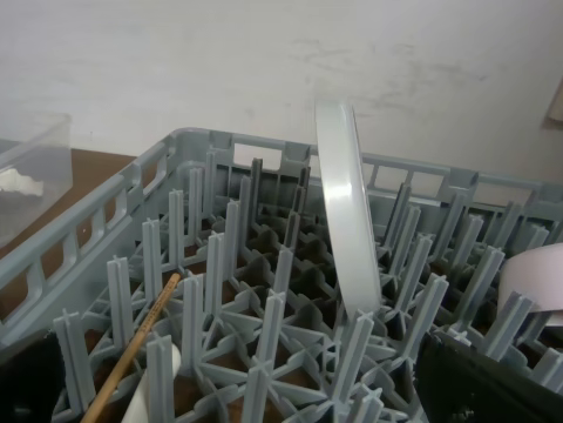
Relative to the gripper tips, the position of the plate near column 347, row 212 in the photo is higher.
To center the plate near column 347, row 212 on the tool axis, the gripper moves 0.062 m right and 0.023 m down.
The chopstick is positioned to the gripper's left.
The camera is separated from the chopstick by 0.273 m.
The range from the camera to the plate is 0.225 m.
